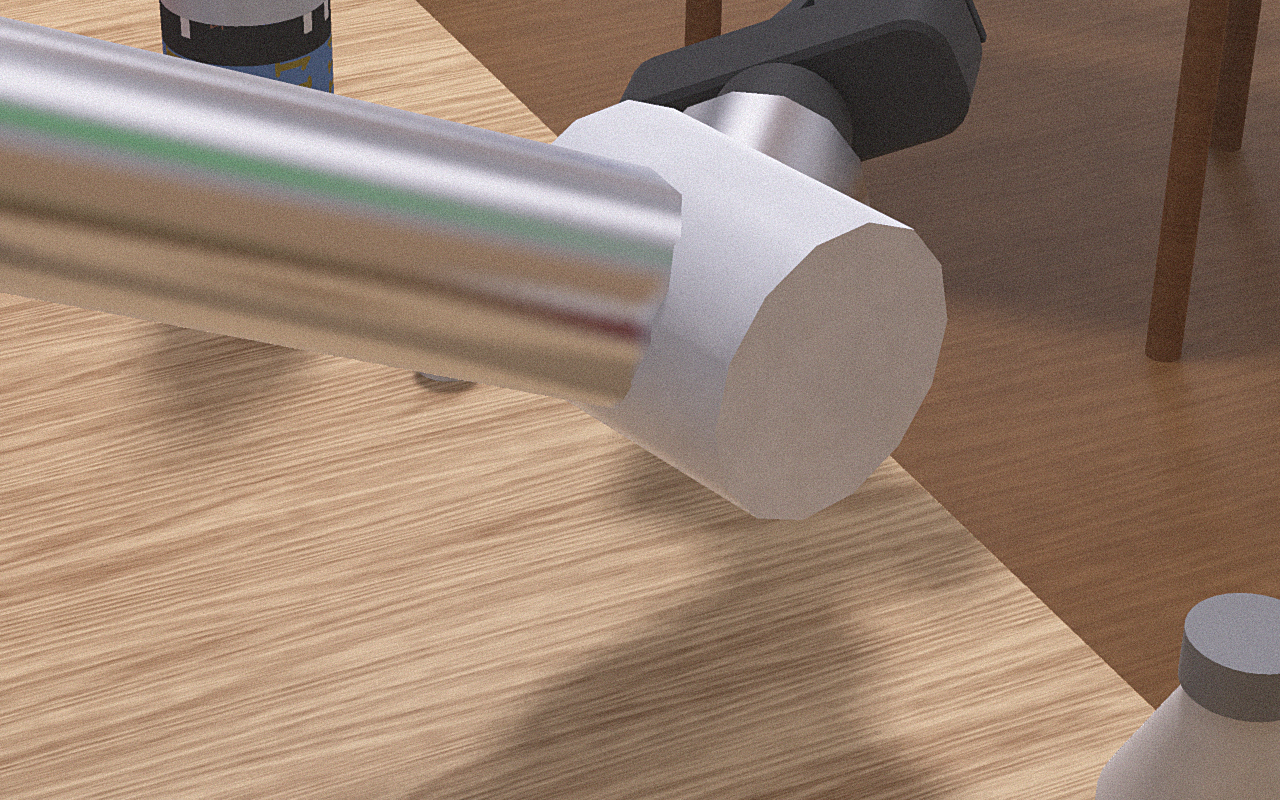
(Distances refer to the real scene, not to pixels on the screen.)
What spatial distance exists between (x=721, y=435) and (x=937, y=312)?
0.08 metres

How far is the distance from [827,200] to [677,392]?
0.07 meters

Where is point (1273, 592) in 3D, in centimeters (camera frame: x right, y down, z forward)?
(43.6, 13.2, 201.3)

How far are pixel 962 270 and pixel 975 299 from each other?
0.157 feet

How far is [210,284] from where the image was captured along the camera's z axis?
2.454 feet

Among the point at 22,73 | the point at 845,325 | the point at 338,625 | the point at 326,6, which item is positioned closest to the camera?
the point at 22,73

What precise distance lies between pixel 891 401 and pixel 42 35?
10.23 inches

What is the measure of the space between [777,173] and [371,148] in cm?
12.2

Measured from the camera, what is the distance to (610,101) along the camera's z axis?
2.65 m

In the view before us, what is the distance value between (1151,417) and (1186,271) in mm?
119

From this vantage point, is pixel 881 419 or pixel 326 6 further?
pixel 326 6

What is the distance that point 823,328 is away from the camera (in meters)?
0.80

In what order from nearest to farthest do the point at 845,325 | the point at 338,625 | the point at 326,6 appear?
the point at 845,325
the point at 338,625
the point at 326,6

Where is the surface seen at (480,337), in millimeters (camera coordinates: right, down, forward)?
(-43, -17, 782)

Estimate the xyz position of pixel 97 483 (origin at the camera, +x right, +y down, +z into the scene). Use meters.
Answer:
(-0.181, 0.028, 0.974)

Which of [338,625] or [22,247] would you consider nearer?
[22,247]

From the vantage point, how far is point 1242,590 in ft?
6.61

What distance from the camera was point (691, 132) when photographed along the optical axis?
838 millimetres

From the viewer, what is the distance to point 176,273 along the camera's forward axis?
2.438 ft

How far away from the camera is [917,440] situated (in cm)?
217.0

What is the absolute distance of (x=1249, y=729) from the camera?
63.9cm

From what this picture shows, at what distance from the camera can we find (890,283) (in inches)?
31.96
